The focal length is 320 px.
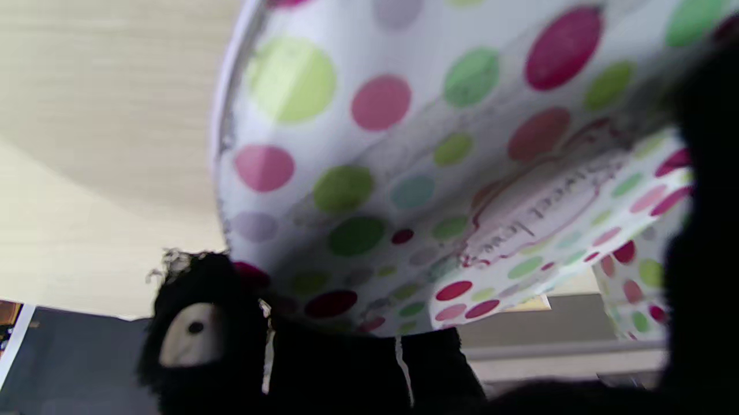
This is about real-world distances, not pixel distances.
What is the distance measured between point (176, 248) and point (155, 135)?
12.6 centimetres

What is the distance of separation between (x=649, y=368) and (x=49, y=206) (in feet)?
2.273

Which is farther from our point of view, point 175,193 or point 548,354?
point 548,354

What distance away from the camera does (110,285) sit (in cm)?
28.4

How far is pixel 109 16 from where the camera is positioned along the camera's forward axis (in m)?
0.065

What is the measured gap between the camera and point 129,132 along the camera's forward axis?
0.324 ft

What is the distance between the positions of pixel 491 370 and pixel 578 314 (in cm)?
18.1

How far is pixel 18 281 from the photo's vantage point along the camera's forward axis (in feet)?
0.852

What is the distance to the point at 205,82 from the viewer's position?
83 mm

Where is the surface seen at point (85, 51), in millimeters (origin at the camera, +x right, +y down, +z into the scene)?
(-65, -36, 72)

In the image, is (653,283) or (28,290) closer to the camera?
(653,283)

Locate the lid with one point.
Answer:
(433, 144)

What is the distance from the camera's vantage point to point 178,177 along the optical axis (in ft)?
0.409

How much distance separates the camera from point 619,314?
0.140 meters

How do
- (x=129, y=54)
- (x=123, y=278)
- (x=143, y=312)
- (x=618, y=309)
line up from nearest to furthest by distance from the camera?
(x=129, y=54) < (x=618, y=309) < (x=123, y=278) < (x=143, y=312)

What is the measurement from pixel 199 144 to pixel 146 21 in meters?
0.045

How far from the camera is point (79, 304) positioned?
0.362 m

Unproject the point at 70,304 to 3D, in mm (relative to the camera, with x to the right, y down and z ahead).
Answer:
(-345, 115, 365)
